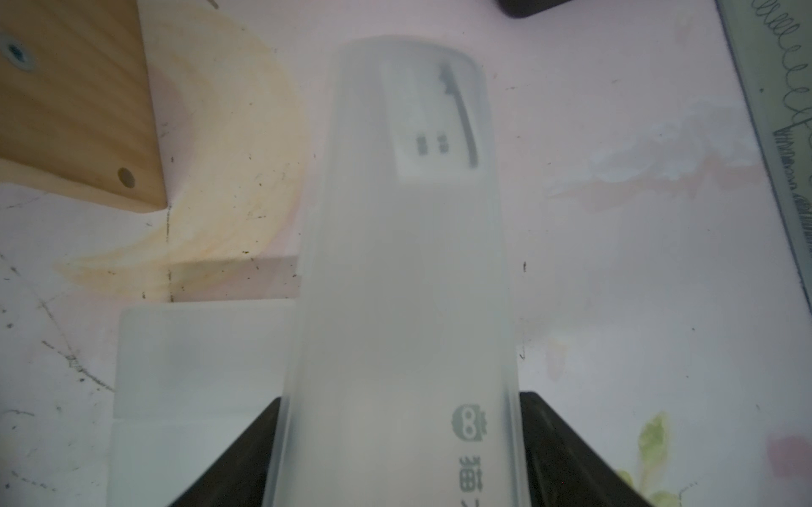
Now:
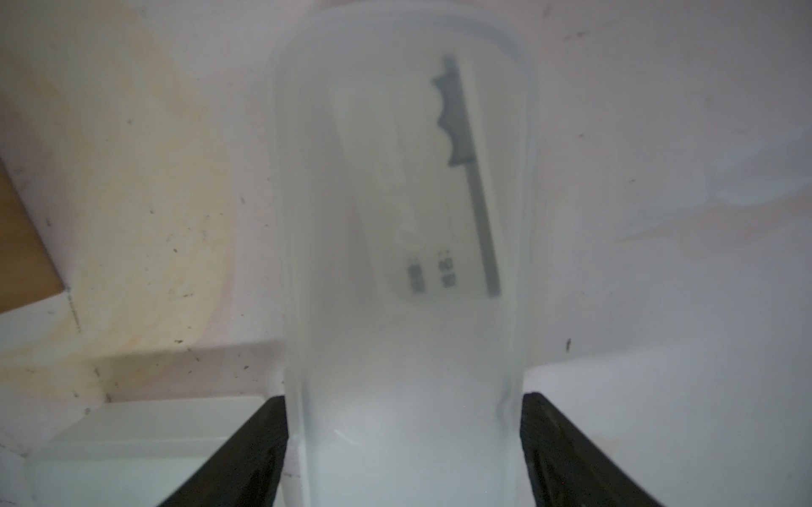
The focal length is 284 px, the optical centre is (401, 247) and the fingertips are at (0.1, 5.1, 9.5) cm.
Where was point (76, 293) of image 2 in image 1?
[175, 210]
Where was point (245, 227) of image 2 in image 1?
[312, 173]
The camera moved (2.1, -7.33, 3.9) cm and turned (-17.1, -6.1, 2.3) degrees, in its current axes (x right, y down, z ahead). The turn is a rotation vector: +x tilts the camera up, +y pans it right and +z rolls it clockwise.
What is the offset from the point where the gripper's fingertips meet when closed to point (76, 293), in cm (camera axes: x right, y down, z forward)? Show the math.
Match in image 1: (175, 210)
Lens distortion: small
Without the rotation = (175, 210) rotated by (17.1, 6.1, -2.3) degrees = (203, 133)
Disparity in y = 133 - 293 = -160 px
Pixels from centre = 133 - 247 = -114 px
Depth = (focal length * move down - pixels from centre * move ahead) / disparity = (284 * (-7.33) - (-114) * 3.9) / (-160) = (-2081.72 - (-444.6)) / (-160) = -1637.12 / (-160) = 10.2 cm
Right of the camera = (x - centre x) * depth / focal length = (76 - 401) * 10.2 / 284 = -11.7 cm
Down from the camera = (y - centre y) * depth / focal length = (293 - 247) * 10.2 / 284 = 1.7 cm
Offset = (right, down, depth) - fingertips = (-11.7, 1.7, 10.2) - (0.1, 5.1, 9.5) = (-11.8, -3.4, 0.7) cm
Would the fingertips close on that exact spot? no
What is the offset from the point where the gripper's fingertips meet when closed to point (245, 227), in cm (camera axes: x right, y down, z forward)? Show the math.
Match in image 1: (312, 173)
Lens distortion: small
Without the rotation = (312, 173) rotated by (17.1, 6.1, -2.3) degrees = (330, 79)
Disparity in y = 79 - 227 = -148 px
Pixels from centre = 79 - 247 = -168 px
Depth = (focal length * move down - pixels from centre * move ahead) / disparity = (284 * (-7.33) - (-168) * 3.9) / (-148) = (-2081.72 - (-655.2)) / (-148) = -1426.52 / (-148) = 9.6 cm
Right of the camera = (x - centre x) * depth / focal length = (245 - 401) * 9.6 / 284 = -5.3 cm
Down from the camera = (y - centre y) * depth / focal length = (227 - 247) * 9.6 / 284 = -0.7 cm
Offset = (right, down, depth) - fingertips = (-5.3, -0.7, 9.6) - (0.1, 5.1, 9.5) = (-5.4, -5.8, 0.1) cm
Would the fingertips close on that exact spot? no
